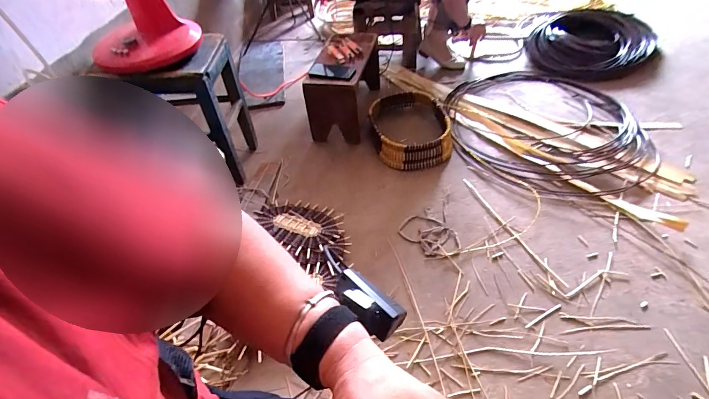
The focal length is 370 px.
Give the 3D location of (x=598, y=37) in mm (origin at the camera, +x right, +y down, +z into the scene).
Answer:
(1217, -809, 1844)

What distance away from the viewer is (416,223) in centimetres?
115.9

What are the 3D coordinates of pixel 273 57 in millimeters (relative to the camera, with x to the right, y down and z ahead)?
(-442, -777, 2021)

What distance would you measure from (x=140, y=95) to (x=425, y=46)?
1450 millimetres

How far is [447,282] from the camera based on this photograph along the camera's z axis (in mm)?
1012

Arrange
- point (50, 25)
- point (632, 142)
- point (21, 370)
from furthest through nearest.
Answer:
point (632, 142), point (50, 25), point (21, 370)

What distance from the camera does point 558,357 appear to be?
33.77 inches

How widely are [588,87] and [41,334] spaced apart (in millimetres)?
1972

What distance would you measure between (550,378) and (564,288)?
24.9 centimetres

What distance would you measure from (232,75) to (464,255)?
3.214 ft

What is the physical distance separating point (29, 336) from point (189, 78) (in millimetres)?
1059

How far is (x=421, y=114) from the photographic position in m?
1.520

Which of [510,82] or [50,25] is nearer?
[50,25]

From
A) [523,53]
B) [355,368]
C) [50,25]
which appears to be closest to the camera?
[355,368]

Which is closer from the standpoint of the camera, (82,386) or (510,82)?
(82,386)

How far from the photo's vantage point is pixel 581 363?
33.20 inches

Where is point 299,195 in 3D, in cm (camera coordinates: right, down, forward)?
(-19.8, -1.3, 131.8)

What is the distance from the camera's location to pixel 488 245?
1.090 m

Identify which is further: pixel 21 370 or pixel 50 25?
pixel 50 25

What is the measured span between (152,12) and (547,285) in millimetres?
1332

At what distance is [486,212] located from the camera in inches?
45.81

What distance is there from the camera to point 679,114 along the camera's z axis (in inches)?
57.86

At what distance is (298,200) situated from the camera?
1.305 meters
